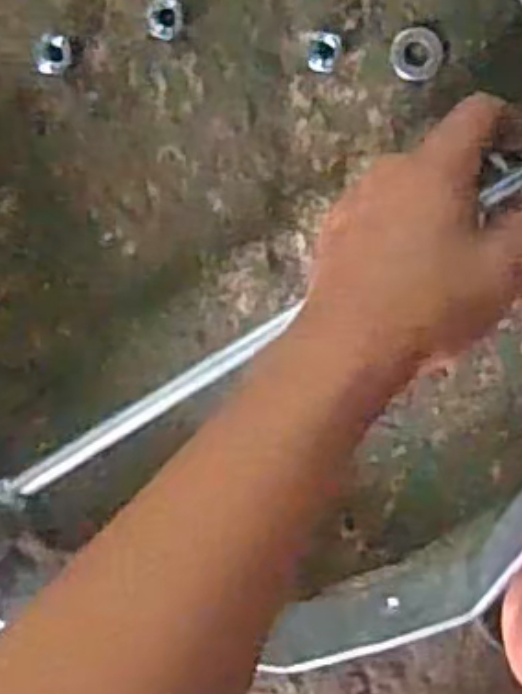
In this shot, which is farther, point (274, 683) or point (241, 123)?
point (274, 683)

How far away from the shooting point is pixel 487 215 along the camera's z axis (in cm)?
45.1

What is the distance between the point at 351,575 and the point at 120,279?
0.21 m

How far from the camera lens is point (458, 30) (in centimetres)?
47.9

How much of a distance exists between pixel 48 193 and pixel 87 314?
0.07 meters

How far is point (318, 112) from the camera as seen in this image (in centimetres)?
50.9

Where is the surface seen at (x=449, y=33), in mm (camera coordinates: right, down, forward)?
(91, -152, 480)

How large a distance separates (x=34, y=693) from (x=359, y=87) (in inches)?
12.44

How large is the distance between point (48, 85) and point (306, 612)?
1.050ft

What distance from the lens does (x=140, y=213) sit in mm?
549

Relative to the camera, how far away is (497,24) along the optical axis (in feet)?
1.55

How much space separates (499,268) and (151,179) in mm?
212

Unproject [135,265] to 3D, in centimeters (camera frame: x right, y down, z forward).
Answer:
(-6.6, -4.5, 56.0)

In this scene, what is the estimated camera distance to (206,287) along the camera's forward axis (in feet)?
1.82

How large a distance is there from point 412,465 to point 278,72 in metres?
0.22

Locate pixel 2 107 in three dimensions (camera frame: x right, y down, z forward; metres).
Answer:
(-0.134, -0.126, 0.543)

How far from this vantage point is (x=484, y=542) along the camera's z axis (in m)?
0.56

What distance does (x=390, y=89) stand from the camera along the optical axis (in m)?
0.50

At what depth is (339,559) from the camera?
59.3cm
